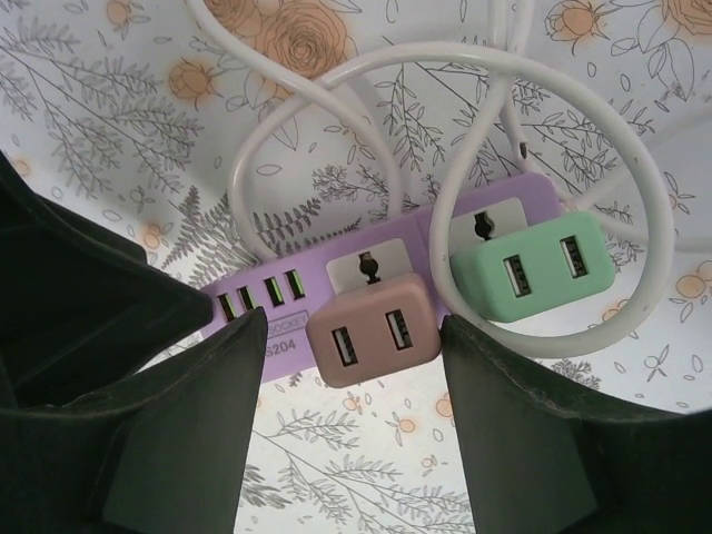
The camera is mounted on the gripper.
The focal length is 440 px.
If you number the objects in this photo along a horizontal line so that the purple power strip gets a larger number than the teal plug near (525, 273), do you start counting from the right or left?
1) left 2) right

2

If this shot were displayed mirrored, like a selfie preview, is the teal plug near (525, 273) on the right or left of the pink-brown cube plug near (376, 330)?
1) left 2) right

1

